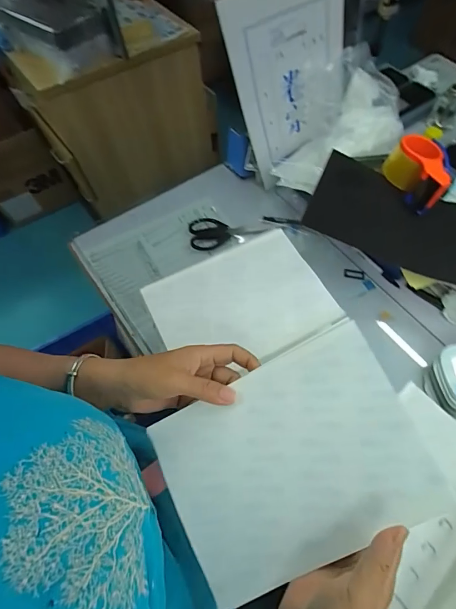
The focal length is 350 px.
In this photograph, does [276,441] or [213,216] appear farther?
[213,216]

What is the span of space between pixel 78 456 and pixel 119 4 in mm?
1253

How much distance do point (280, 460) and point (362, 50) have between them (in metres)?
0.759

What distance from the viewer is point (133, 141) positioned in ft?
4.946

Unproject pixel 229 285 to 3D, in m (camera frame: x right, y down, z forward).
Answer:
(0.005, -0.026, 0.492)

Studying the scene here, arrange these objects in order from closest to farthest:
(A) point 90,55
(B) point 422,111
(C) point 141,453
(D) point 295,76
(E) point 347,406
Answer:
1. (E) point 347,406
2. (C) point 141,453
3. (D) point 295,76
4. (B) point 422,111
5. (A) point 90,55

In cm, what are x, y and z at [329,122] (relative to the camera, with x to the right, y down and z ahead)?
(20.2, -35.8, 67.8)

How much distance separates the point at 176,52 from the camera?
3.448ft

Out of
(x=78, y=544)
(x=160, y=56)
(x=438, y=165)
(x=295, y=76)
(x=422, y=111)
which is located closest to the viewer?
(x=78, y=544)

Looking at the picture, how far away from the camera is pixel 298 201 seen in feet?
2.229

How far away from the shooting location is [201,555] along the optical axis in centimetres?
32.0

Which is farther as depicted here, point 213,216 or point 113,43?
point 113,43

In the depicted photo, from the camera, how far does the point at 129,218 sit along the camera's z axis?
749mm

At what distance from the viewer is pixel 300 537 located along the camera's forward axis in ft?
0.987

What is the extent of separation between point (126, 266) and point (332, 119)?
49.4cm

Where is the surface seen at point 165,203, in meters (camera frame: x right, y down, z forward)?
(-0.127, -0.211, 0.764)

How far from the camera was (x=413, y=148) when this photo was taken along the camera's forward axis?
596mm

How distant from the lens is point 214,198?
77.4cm

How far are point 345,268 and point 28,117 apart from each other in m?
1.326

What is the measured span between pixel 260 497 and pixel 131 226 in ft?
1.912

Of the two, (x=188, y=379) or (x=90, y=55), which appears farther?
(x=90, y=55)

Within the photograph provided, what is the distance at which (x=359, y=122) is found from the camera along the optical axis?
68.0 centimetres

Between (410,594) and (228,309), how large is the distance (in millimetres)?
407
